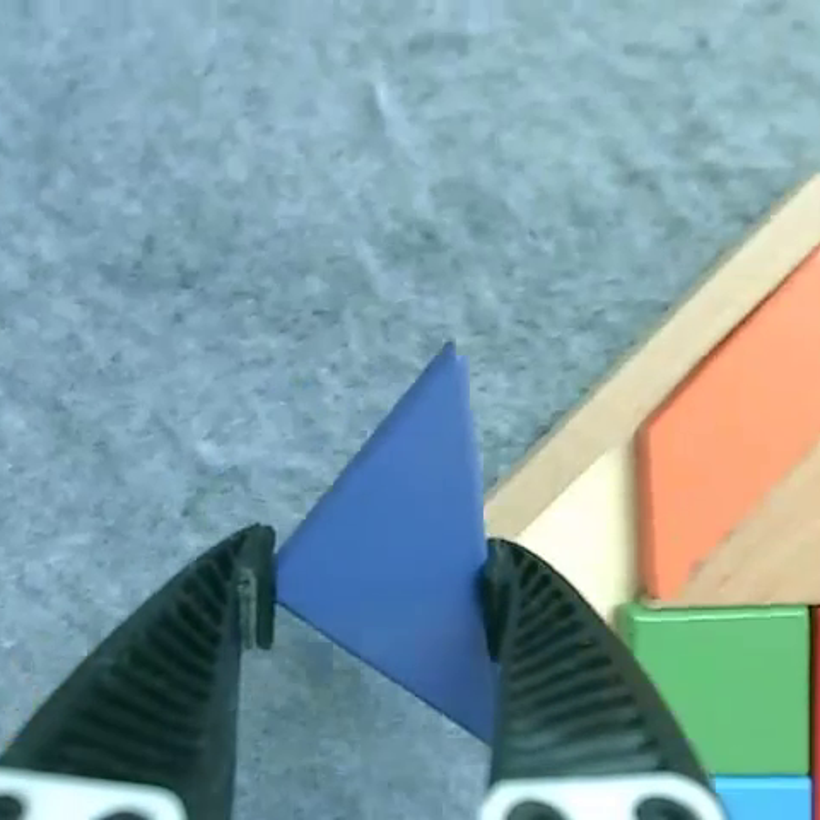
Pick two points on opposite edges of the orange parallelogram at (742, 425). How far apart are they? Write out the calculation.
Physical size ≈ 2.7 cm
Endpoints: (689, 376), (788, 468)
Apparent size = √((788 - 689)² + (468 - 376)²) = 135 px
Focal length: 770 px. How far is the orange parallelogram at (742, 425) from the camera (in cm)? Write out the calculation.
Distance = focal length · physical size / apparent size = 770 · 2.7 / 135 = 15.4 cm
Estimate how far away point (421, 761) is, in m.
0.17
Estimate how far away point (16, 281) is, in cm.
17.2
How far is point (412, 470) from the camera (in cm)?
12.1
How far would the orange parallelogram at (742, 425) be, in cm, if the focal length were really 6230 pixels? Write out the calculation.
Distance = focal length · physical size / apparent size = 6230 · 2.7 / 135 = 124.6 cm
